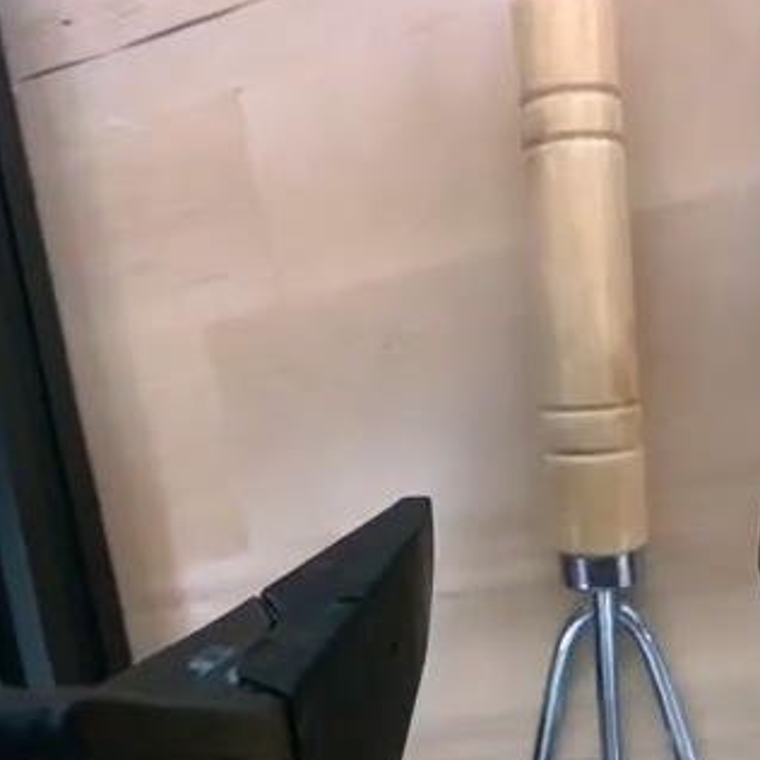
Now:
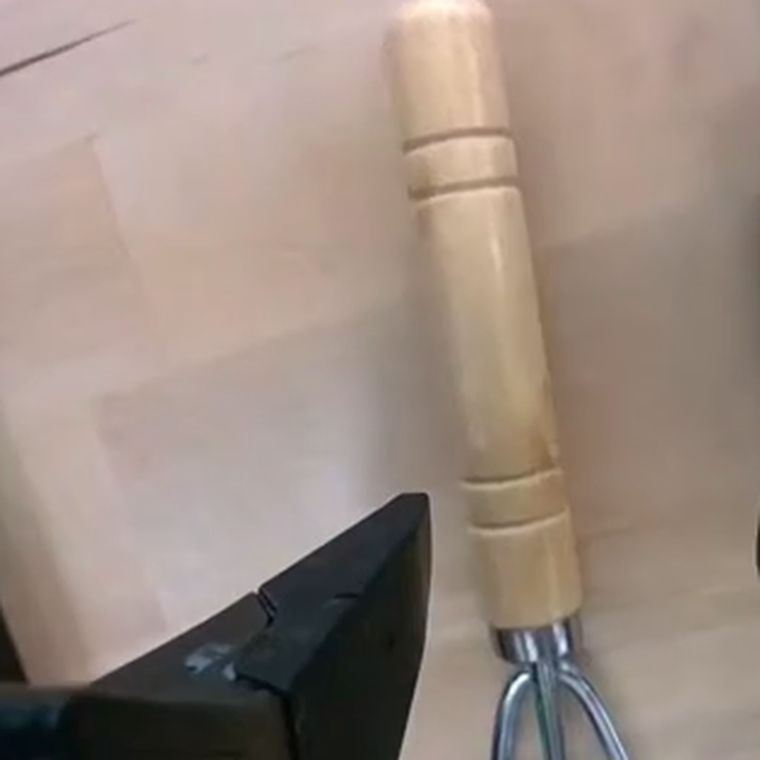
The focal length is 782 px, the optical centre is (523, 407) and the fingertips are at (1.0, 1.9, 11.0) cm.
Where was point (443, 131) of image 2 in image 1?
[559, 85]
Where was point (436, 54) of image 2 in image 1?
[558, 13]
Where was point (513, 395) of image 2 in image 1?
[600, 330]
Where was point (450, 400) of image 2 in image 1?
[542, 336]
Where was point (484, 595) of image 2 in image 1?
[555, 523]
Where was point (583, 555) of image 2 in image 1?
[655, 495]
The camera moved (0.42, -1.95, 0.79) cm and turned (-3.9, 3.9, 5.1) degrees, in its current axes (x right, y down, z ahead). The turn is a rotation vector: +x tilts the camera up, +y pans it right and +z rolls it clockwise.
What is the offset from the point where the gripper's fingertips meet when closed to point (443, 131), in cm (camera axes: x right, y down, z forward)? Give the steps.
Match in image 1: (559, 85)
Lens distortion: small
Corrected for the turn = (559, 85) rotated by (3.9, -3.9, -5.1) degrees = (474, 21)
Shift in y = 21 - 131 = -110 px
Pixels from centre = 21 - 407 = -386 px
Depth = (focal length × move down - pixels from centre × move ahead) / shift = (782 × (-1.95) - (-386) × 0.79) / (-110) = (-1524.9 - (-304.94)) / (-110) = -1219.96 / (-110) = 11.1 cm
Right of the camera = (x - centre x) × depth / focal length = (443 - 523) × 11.1 / 782 = -1.1 cm
Down from the camera = (y - centre y) × depth / focal length = (131 - 407) × 11.1 / 782 = -3.9 cm
Offset = (right, down, depth) - fingertips = (-1.1, -3.9, 11.1) - (1.0, 1.9, 11.0) = (-2.1, -5.8, 0.1) cm
Between the fingers? no
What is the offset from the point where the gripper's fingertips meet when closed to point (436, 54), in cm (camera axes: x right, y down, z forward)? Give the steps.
Match in image 1: (558, 13)
Lens distortion: small
Corrected for the turn = (558, 13) rotated by (3.9, -3.9, -5.1) degrees = (466, -56)
Shift in y = -56 - 54 = -110 px
Pixels from centre = -56 - 407 = -463 px
Depth = (focal length × move down - pixels from centre × move ahead) / shift = (782 × (-1.95) - (-463) × 0.79) / (-110) = (-1524.9 - (-365.77)) / (-110) = -1159.13 / (-110) = 10.5 cm
Right of the camera = (x - centre x) × depth / focal length = (436 - 523) × 10.5 / 782 = -1.2 cm
Down from the camera = (y - centre y) × depth / focal length = (54 - 407) × 10.5 / 782 = -4.7 cm
Offset = (right, down, depth) - fingertips = (-1.2, -4.7, 10.5) - (1.0, 1.9, 11.0) = (-2.2, -6.6, -0.5) cm
Between the fingers? no
